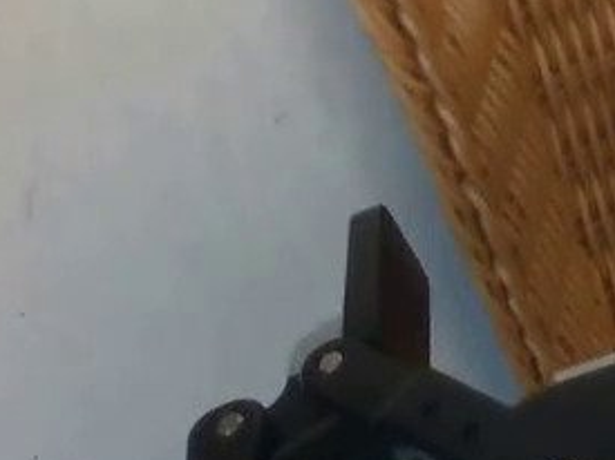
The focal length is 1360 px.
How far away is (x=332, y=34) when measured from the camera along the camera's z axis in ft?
1.320

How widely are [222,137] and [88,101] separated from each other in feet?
0.131

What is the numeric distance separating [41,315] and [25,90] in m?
0.079

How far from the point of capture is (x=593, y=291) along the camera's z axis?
1.380 feet

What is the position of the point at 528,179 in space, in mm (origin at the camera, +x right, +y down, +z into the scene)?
(62, -14, 379)

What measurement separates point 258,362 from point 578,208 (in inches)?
4.82

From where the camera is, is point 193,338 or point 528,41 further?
point 193,338

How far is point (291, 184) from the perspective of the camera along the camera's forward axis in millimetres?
427

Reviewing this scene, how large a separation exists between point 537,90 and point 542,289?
58 mm

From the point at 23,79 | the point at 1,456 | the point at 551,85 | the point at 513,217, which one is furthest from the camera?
the point at 1,456

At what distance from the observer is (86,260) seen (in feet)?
1.460

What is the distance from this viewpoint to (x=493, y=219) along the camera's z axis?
35.3cm

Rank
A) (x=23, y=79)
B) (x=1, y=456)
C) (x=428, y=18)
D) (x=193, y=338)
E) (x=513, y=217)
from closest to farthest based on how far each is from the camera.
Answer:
(x=428, y=18) < (x=513, y=217) < (x=23, y=79) < (x=193, y=338) < (x=1, y=456)

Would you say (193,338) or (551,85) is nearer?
(551,85)

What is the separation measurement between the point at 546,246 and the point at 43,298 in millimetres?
168

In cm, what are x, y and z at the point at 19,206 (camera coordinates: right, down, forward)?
(-8.8, -0.7, 43.7)

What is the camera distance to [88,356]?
46.4cm

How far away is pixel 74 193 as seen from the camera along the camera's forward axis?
0.433 meters

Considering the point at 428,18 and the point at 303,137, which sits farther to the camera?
the point at 303,137

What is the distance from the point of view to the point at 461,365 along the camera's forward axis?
0.455 metres

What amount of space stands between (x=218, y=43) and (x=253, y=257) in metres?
0.072

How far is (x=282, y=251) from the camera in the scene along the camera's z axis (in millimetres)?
439

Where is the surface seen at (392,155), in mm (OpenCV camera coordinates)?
(26, -23, 420)
